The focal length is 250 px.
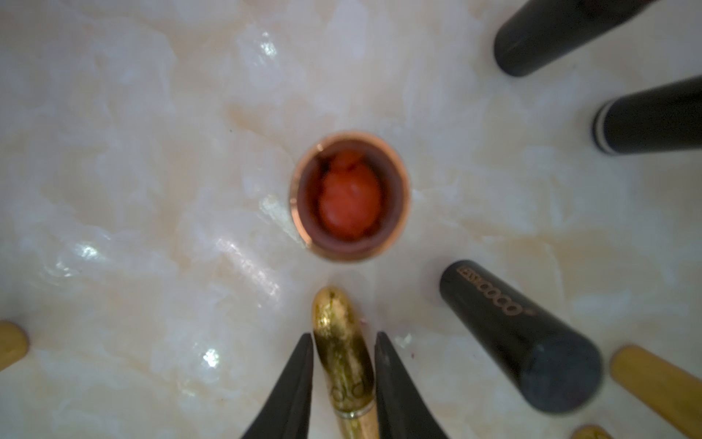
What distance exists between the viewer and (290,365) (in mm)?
79

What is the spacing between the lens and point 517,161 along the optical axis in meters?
0.095

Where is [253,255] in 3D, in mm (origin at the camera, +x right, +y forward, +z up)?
(-36, 100, -17)

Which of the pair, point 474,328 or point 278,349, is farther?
point 278,349

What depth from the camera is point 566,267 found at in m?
0.100

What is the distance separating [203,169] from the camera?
0.315ft

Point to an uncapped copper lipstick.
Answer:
(350, 198)

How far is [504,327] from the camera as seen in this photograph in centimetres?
6.4

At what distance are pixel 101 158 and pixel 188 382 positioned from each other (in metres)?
0.094

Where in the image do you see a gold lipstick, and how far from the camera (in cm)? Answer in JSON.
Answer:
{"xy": [344, 353], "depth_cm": 8.7}

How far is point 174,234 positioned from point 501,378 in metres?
0.148

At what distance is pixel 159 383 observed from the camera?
0.107 m

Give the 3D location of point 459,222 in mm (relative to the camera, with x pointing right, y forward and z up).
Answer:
(46, 98, -5)

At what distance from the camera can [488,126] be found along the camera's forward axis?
0.307ft

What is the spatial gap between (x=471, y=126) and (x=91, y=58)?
145 mm

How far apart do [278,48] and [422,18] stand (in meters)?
0.054

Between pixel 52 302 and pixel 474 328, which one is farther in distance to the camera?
pixel 52 302

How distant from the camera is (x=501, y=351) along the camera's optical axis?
0.063 m
